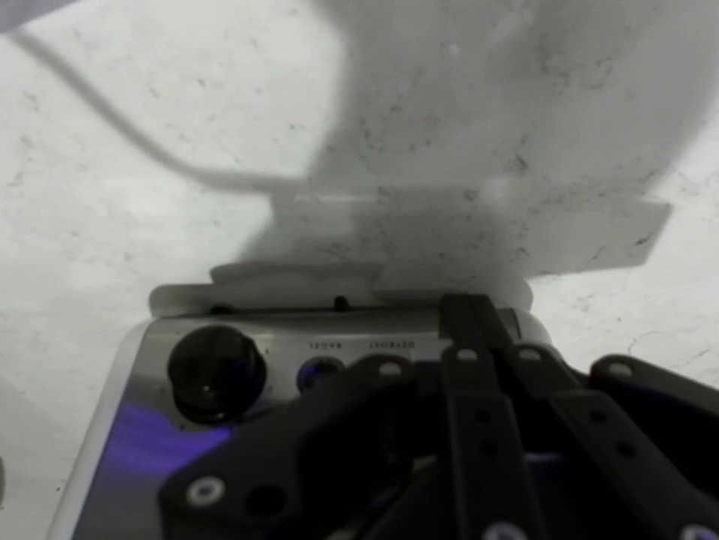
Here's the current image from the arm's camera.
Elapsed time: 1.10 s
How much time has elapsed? 1.10 s
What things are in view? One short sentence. A silver appliance with a dial and buttons, a black gripper, and a pale marbled surface with shadows are in view.
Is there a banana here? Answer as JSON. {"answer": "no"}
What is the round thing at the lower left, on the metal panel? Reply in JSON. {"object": "black knob"}
What gripper opening do I need for the black knob at (x=216, y=372), in mm? 28
I want to know how far the black knob at (x=216, y=372) is from the camera. (in mm) 162
